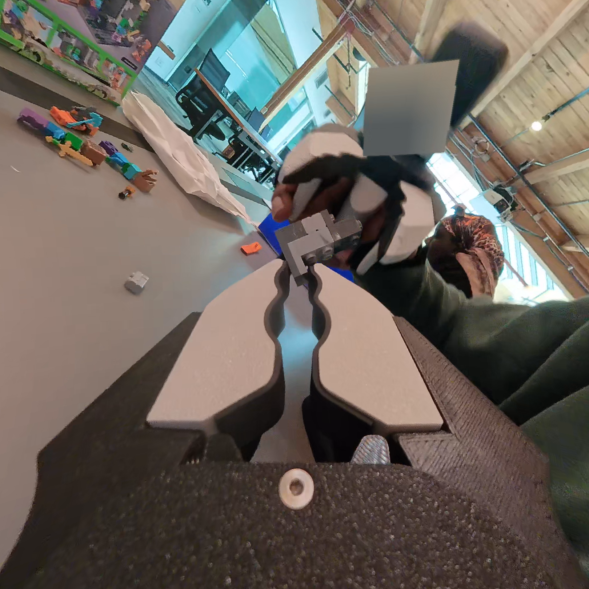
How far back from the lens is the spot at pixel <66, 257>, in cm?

19.8

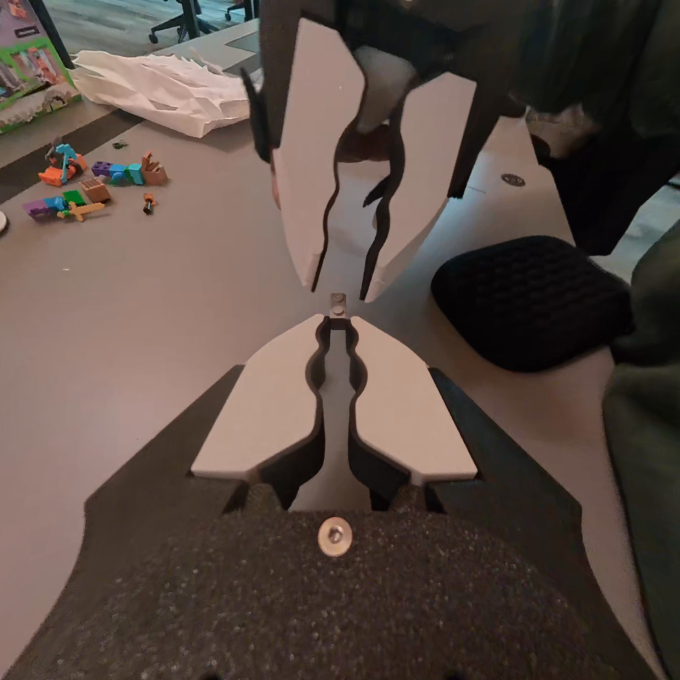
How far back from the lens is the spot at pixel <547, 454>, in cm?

19.1

